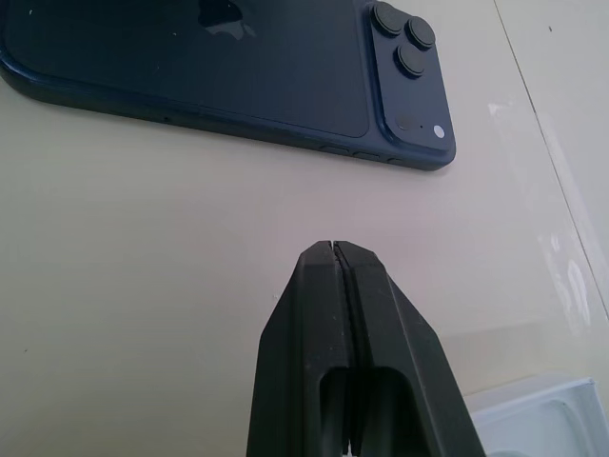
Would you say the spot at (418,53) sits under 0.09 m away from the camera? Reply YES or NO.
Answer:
NO
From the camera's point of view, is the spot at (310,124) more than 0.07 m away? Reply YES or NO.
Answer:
YES
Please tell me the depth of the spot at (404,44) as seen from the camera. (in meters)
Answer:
0.180 m
